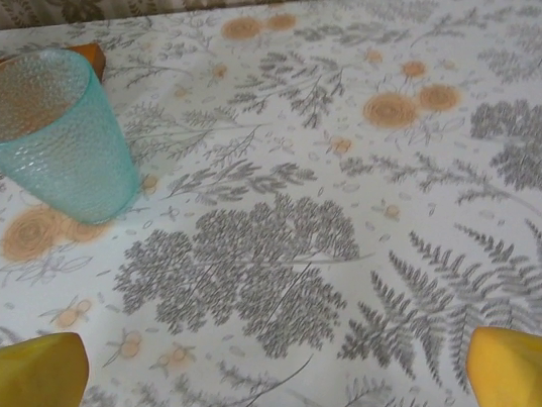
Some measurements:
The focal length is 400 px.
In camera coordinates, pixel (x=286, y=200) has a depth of 271 millimetres.
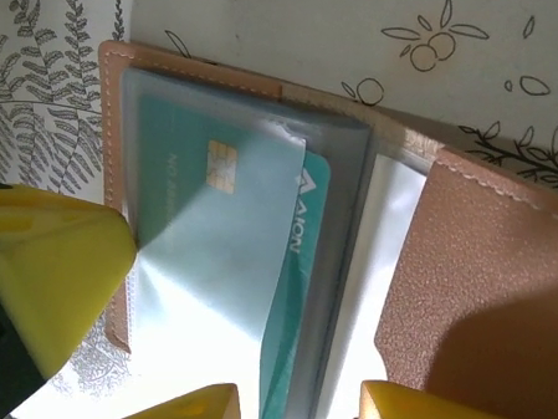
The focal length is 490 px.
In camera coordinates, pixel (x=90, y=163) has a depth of 163 millimetres.
